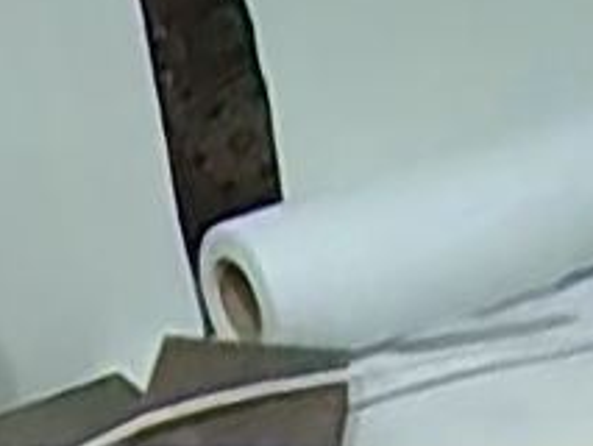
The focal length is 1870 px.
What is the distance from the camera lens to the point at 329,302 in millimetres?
708

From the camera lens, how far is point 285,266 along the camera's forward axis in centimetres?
69.7

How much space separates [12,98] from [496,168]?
198 millimetres

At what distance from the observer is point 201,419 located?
626 millimetres

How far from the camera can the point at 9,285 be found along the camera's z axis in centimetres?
91.8

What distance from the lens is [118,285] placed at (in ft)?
3.301

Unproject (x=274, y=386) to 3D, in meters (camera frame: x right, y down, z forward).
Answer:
(-0.008, 0.056, 0.642)

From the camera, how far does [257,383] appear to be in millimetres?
637

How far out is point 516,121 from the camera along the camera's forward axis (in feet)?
2.456

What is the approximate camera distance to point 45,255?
92.3 centimetres

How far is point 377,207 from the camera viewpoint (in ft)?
2.356

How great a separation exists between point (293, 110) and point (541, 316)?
0.127 metres

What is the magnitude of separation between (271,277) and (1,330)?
0.293 metres

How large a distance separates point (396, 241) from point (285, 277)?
5.0cm

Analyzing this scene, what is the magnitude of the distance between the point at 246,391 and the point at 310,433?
0.031 m

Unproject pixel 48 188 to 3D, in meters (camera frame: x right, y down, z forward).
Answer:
(-0.116, -0.016, 0.871)

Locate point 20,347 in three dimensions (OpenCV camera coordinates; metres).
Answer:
(-0.144, 0.065, 0.971)

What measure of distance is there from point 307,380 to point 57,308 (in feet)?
1.145
